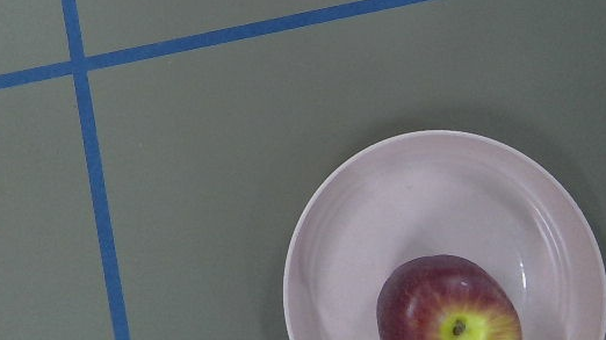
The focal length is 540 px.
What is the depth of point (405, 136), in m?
0.34
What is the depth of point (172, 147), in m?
0.37
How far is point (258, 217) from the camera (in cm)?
36.5
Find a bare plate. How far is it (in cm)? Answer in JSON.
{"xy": [428, 193], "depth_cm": 35.9}
